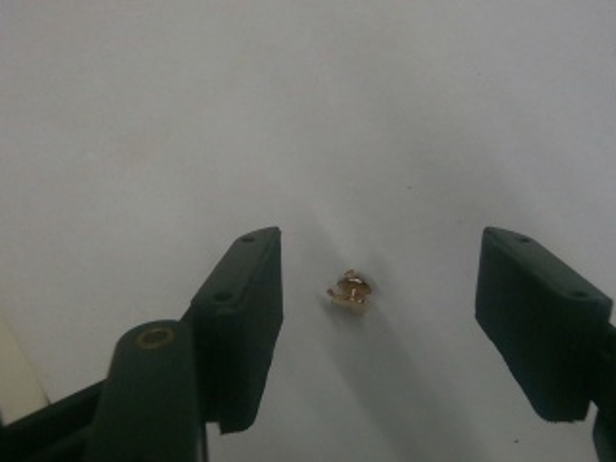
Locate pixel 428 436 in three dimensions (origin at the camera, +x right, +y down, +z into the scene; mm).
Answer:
(38, 65, 130)

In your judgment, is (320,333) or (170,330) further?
(320,333)

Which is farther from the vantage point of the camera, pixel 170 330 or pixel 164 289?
pixel 164 289

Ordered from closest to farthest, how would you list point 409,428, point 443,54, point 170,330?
point 170,330
point 409,428
point 443,54

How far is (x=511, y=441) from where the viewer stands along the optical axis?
0.422 ft

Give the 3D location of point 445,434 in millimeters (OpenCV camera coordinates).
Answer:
(44, 65, 130)

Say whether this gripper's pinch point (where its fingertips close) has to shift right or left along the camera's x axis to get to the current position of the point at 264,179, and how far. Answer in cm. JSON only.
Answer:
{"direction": "left", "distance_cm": 3.1}

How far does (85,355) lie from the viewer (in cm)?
13.5

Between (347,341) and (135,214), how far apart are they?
0.08m

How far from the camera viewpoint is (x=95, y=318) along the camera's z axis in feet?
0.45

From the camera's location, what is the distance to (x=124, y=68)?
15.1 centimetres

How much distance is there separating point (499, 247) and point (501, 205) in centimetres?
6.0

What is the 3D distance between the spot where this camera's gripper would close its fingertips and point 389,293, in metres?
0.03

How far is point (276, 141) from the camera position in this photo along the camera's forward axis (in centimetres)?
14.6

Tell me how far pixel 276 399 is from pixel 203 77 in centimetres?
11.2

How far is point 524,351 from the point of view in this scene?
0.08 metres

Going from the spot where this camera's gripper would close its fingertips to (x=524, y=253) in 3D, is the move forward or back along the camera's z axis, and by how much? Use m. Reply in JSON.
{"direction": "back", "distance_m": 0.028}

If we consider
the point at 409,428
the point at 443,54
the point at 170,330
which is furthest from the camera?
the point at 443,54

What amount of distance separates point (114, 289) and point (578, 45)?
188 millimetres

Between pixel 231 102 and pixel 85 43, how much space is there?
0.186 feet

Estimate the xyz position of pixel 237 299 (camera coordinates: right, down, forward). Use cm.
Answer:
(-1.1, 1.1, 6.9)

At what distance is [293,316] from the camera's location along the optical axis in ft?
0.45

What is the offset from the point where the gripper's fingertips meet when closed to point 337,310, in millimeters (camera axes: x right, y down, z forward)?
(-7, 20, 25)

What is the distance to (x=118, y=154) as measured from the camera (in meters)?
0.15

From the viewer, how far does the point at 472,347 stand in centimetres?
13.4

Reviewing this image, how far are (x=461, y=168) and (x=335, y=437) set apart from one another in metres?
0.10

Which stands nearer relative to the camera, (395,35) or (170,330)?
(170,330)
